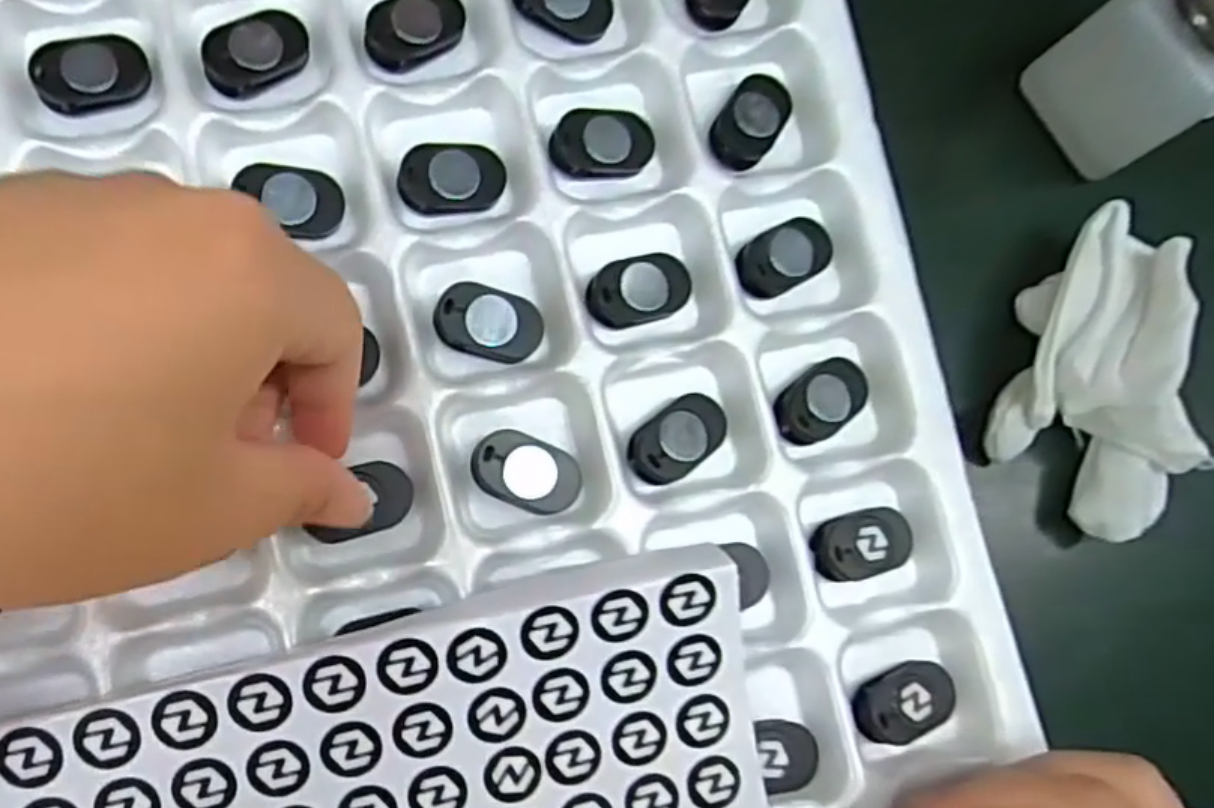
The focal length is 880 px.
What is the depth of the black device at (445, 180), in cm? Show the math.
Opposite edges: (396, 179), (506, 179)
Physical size ~ 3.0 cm
Size in pixels = 506 - 396 = 110 px
Distance = focal length * physical size / size in pixels = 880 * 3.0 / 110 = 24.0 cm
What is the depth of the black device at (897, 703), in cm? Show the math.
Opposite edges: (851, 704), (956, 704)
Physical size ~ 2.8 cm
Size in pixels = 956 - 851 = 105 px
Distance = focal length * physical size / size in pixels = 880 * 2.8 / 105 = 23.5 cm
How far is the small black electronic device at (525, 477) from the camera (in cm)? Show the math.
Opposite edges: (472, 452), (578, 497)
Physical size ~ 3.0 cm
Size in pixels = sqrt((578 - 472)**2 + (497 - 452)**2) = 115 px
Distance = focal length * physical size / size in pixels = 880 * 3.0 / 115 = 23.0 cm
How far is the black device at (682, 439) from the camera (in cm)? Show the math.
Opposite edges: (634, 473), (719, 405)
Physical size ~ 2.9 cm
Size in pixels = sqrt((719 - 634)**2 + (473 - 405)**2) = 109 px
Distance = focal length * physical size / size in pixels = 880 * 2.9 / 109 = 23.4 cm
